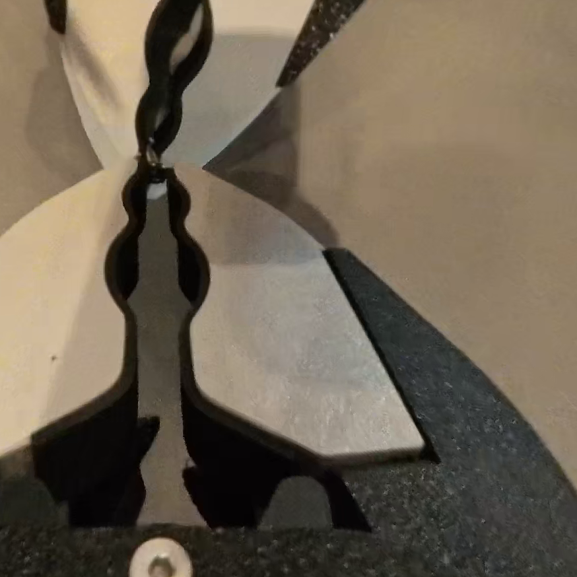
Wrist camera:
* **camera-to-spot at 261,432 distance:** 6.9 cm
* **depth to the spot at 245,220:** 10.3 cm
* **depth reading for the spot at 63,0:** 11.3 cm
* **shallower of the spot at 191,81 and the spot at 525,9:** the spot at 191,81
